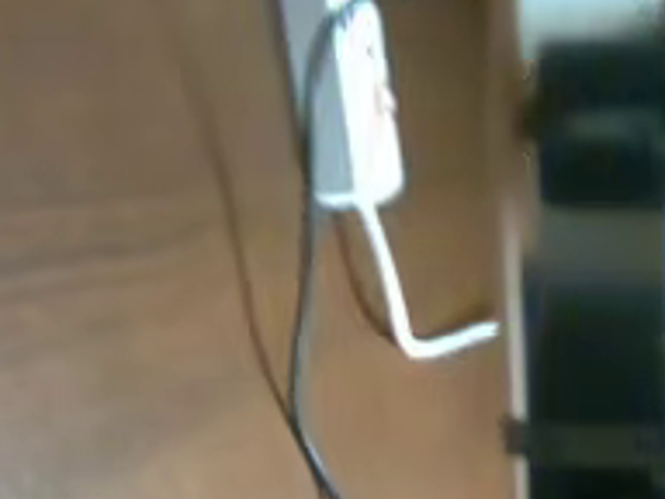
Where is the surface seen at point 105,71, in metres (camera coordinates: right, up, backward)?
(-0.076, 0.062, -0.440)

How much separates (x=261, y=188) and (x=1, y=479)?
0.627ft

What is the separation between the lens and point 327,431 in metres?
0.550

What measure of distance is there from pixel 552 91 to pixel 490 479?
701mm

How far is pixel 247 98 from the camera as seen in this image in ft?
1.714

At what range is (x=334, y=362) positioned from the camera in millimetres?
565

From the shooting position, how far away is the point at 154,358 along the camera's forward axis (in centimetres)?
44.1

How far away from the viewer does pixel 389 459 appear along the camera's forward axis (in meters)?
0.603

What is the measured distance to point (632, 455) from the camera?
0.188 feet

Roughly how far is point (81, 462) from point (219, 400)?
8.3 centimetres

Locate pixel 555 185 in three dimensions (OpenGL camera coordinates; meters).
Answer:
(0.011, 0.003, -0.056)

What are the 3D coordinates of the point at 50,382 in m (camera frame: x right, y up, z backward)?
(-0.087, -0.044, -0.394)

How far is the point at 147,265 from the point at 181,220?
0.094 ft

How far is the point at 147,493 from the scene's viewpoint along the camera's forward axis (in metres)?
0.430

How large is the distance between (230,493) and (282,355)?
0.075 m

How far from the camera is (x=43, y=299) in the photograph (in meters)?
0.396

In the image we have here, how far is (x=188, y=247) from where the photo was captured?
470 mm
